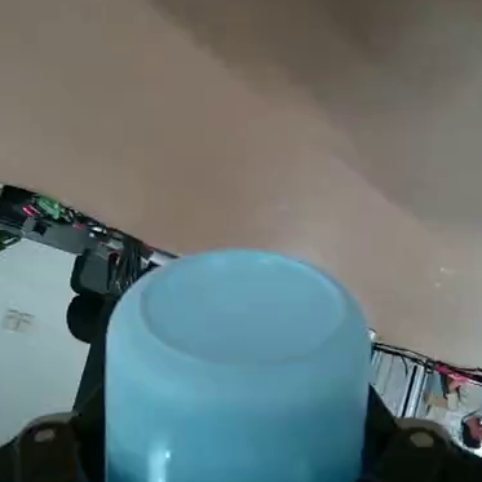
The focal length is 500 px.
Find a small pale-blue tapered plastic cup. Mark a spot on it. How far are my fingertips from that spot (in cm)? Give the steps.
Where the fingertips would meet: at (243, 379), depth: about 15.6 cm
Small pale-blue tapered plastic cup: at (239, 348), depth: about 9.6 cm
Ahead = object depth - fingertip depth = 9.6 - 15.6 = -6.0 cm
Right of the fingertips: about 0.3 cm
Down from the fingertips: about -2.5 cm
Distance = sqrt(ahead^2 + right^2 + down^2) = sqrt((-6.0)^2 + 0.3^2 + (-2.5)^2) = 6.5 cm
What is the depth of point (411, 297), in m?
0.42
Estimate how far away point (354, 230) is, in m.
0.27
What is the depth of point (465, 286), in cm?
30.8
